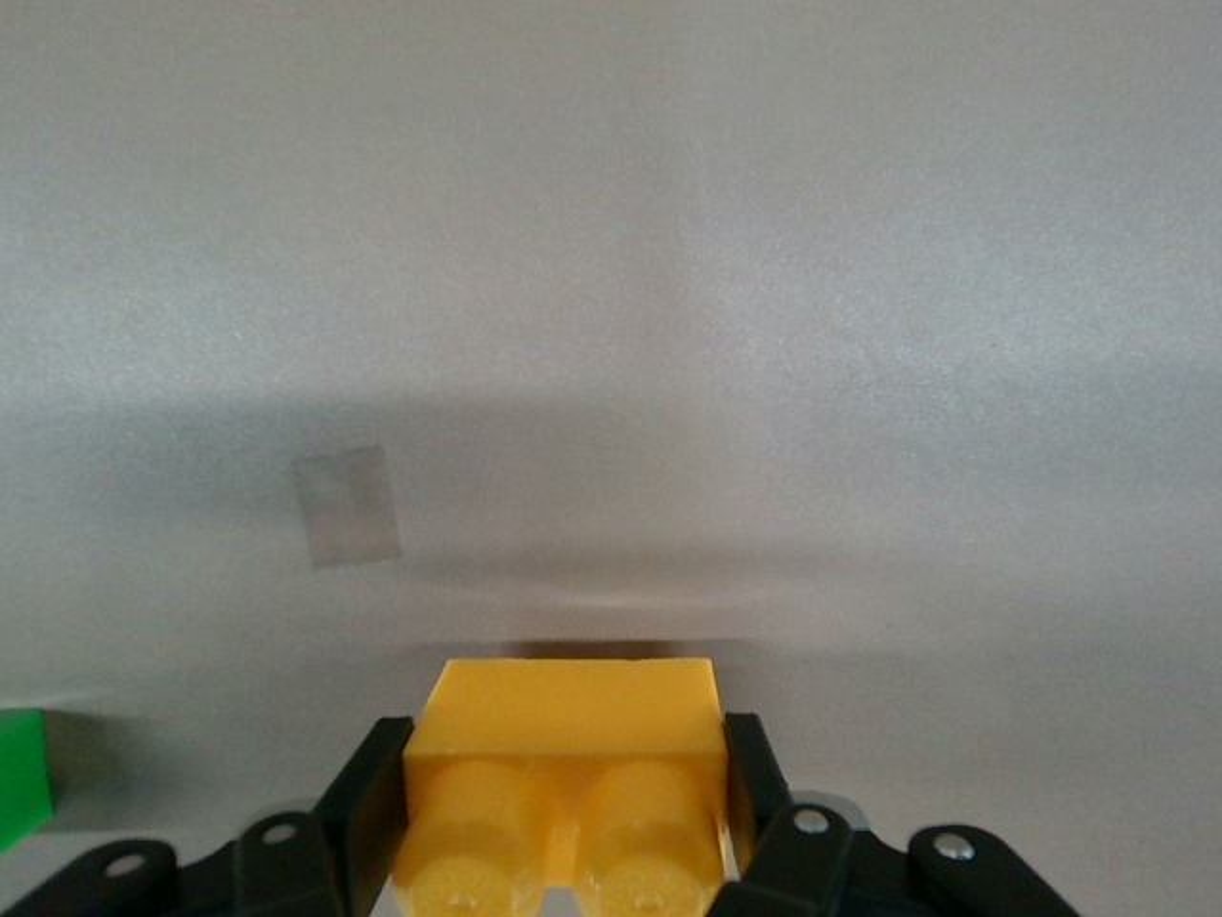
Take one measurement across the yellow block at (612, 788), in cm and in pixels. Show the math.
Physical size: about 6.0 cm
Edges: (405, 788), (726, 788)
Size in the image = 726 - 405 = 321 px
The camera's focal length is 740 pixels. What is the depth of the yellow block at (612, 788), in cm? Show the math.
Depth = focal length * physical size / size in the image = 740 * 6.0 / 321 = 13.8 cm
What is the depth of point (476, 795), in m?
0.131
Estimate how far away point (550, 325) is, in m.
0.184
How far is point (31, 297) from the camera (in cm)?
18.4
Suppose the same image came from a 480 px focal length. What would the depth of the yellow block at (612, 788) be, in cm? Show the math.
Depth = focal length * physical size / size in the image = 480 * 6.0 / 321 = 9.0 cm
